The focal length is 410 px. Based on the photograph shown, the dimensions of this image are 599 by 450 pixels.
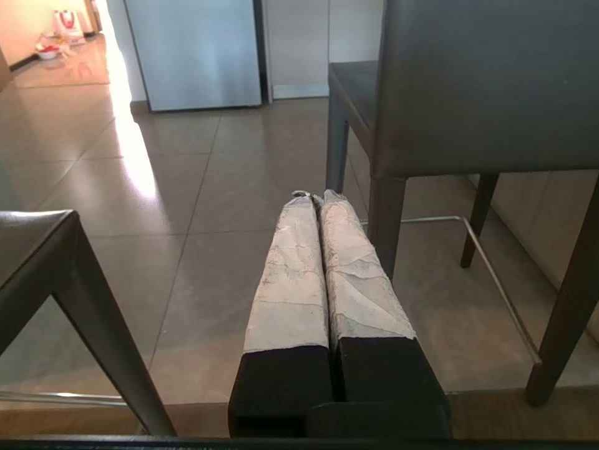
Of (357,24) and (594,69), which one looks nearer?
(594,69)

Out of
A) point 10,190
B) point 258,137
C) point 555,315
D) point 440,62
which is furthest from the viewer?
point 258,137

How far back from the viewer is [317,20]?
2.08 m

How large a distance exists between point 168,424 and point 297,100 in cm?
194.0

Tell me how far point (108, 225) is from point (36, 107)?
5.106ft

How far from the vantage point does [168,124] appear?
6.864ft

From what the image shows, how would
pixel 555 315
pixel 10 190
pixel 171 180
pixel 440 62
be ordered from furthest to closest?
pixel 171 180 → pixel 10 190 → pixel 555 315 → pixel 440 62

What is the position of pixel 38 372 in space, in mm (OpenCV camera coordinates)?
(-599, 339, 896)

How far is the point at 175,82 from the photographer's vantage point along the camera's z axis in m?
2.13

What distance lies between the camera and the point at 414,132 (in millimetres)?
489

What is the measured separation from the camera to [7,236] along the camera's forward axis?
0.37 meters

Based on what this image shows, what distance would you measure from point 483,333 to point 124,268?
99.2cm

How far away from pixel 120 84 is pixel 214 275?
6.908ft

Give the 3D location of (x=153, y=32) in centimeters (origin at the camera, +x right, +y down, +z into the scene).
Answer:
(-72.0, -94.8, 198.6)

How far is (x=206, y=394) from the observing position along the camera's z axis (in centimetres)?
86.0

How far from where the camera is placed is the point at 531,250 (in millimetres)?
1102

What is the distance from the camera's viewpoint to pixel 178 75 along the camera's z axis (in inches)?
83.01

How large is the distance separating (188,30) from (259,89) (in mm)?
450

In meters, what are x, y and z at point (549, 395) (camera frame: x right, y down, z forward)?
(0.492, 0.337, 0.815)

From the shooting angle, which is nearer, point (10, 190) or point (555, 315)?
point (555, 315)

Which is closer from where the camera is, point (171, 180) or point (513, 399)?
point (513, 399)

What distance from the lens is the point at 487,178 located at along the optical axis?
99.8cm

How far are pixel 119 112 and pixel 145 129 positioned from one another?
34.5cm
